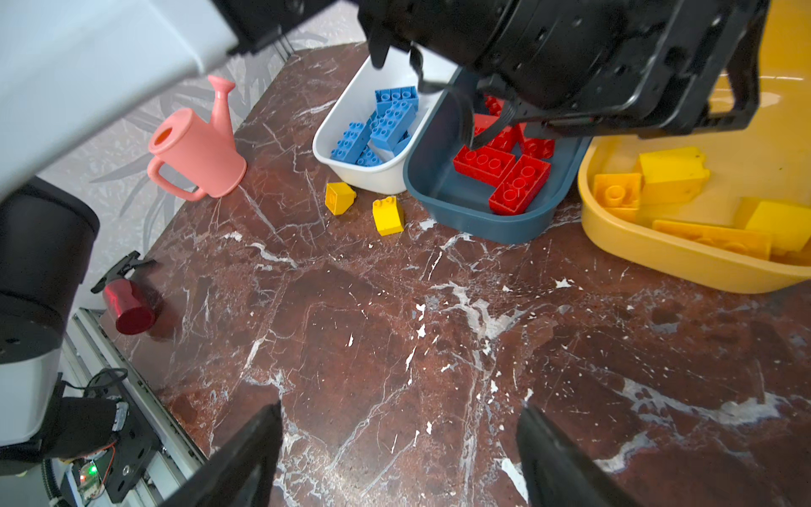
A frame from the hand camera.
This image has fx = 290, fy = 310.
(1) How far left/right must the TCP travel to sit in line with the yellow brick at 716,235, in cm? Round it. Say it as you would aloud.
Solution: Right: twenty-five centimetres
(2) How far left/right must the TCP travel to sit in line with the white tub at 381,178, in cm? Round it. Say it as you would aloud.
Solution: Left: two centimetres
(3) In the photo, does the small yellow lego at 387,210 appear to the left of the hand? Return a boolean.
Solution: True
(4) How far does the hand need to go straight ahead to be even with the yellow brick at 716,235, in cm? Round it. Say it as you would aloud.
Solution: Fourteen centimetres
